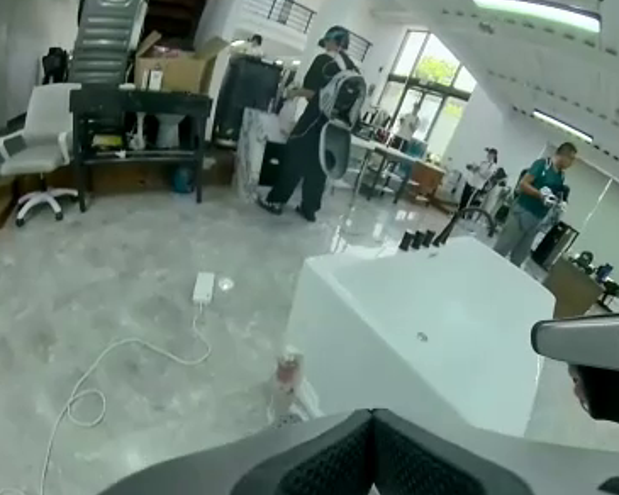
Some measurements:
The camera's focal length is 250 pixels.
The vector from the bathtub seen at x=412, y=334 to the point at x=134, y=228 has a length of 1.96 m.
From the point at x=153, y=263 to the point at x=161, y=199 it is 0.96 m.
Going straight from the point at x=428, y=234 to the point at x=441, y=250 covers 0.15 m.
In the depth comparison of the point at x=150, y=285 and the bathtub seen at x=412, y=334, the closer one is the bathtub seen at x=412, y=334.
Relative to the camera, the point at x=134, y=228 sits at a depth of 1.77 m.
